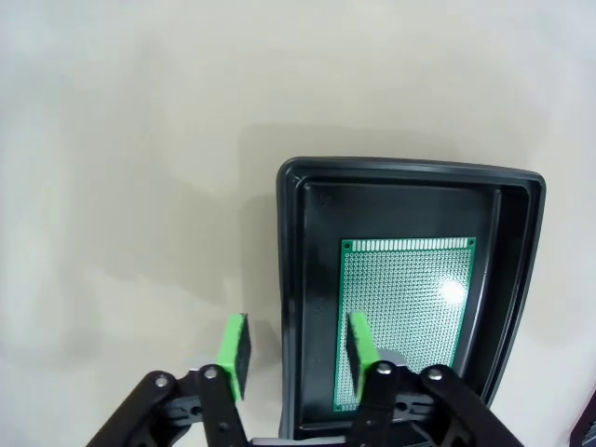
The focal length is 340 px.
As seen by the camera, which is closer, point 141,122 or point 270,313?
point 141,122

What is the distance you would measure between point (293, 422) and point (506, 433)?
129 mm

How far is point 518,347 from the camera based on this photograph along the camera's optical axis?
0.656ft

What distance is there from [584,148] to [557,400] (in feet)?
0.779

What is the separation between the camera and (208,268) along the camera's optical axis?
0.575 ft

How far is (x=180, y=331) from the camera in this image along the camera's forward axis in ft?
0.605

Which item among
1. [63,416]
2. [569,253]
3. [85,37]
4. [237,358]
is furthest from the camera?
[63,416]

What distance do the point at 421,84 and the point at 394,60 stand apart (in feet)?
0.061

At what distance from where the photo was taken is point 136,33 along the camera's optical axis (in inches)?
5.61

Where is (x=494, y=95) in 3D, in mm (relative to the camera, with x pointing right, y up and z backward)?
(111, 75, -157)

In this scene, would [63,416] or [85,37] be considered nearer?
[85,37]

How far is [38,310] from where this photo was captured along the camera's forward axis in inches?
7.05

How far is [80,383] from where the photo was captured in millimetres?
195

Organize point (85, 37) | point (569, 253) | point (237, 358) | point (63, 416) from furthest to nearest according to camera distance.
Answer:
point (63, 416)
point (569, 253)
point (85, 37)
point (237, 358)

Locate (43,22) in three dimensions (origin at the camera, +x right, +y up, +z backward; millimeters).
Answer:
(-159, 127, -134)

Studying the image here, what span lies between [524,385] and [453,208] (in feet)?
0.589

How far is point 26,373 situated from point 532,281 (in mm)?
397

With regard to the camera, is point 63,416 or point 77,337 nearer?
point 77,337

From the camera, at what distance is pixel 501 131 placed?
16.2cm

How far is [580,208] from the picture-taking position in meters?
0.175

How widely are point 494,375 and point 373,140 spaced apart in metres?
0.160

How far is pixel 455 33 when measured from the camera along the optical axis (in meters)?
0.148

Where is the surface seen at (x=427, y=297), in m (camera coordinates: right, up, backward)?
(0.075, -0.041, -0.183)
